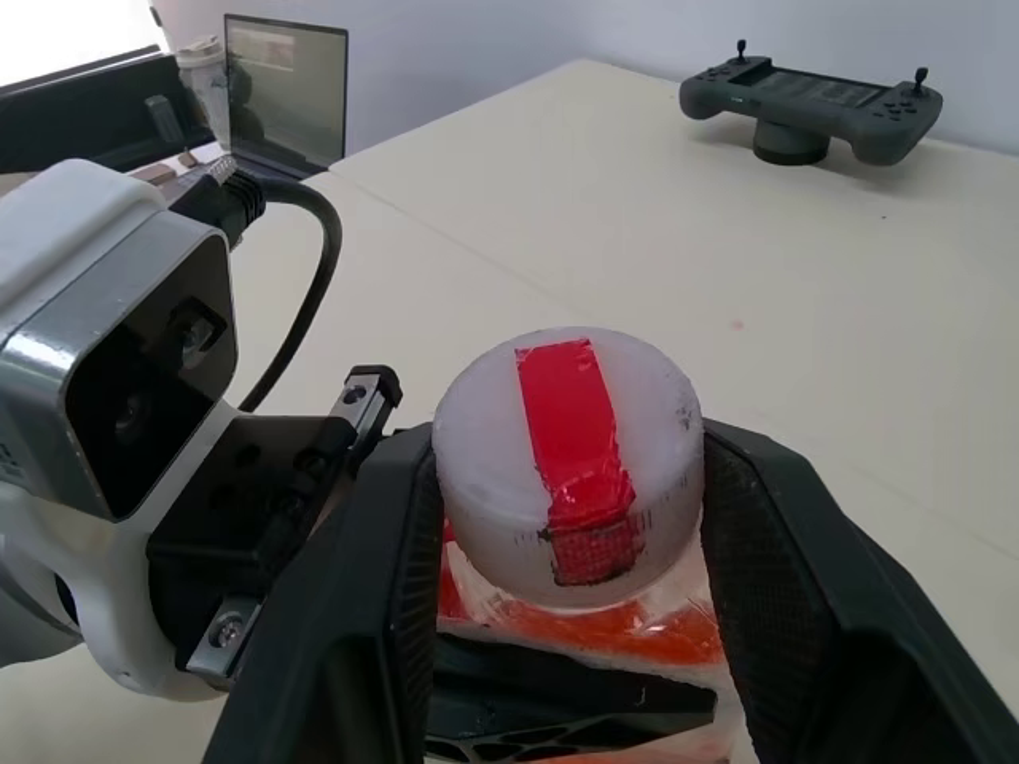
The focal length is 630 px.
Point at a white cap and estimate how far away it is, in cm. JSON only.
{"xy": [494, 481], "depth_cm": 8.2}
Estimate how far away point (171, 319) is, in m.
0.103
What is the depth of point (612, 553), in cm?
8.0
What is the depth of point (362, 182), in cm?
62.6
